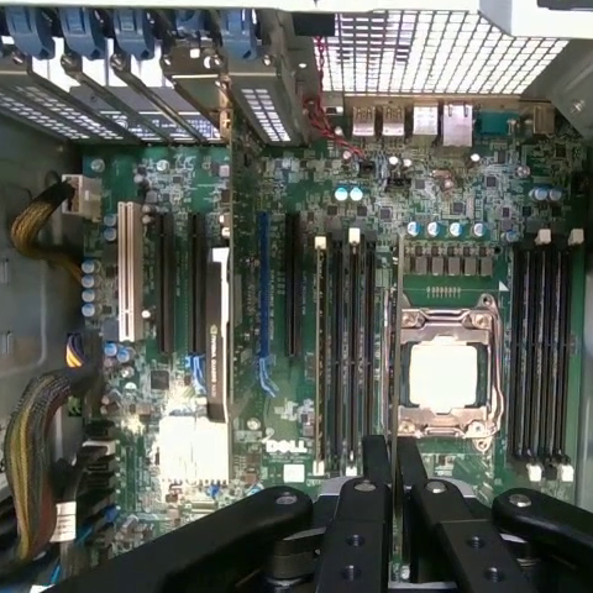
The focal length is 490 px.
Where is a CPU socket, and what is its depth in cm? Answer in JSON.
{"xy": [450, 392], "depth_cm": 30.8}
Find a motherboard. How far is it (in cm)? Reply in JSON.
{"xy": [292, 303], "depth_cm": 31.0}
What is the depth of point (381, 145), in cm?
30.6
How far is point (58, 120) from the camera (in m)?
0.259
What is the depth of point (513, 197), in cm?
30.9
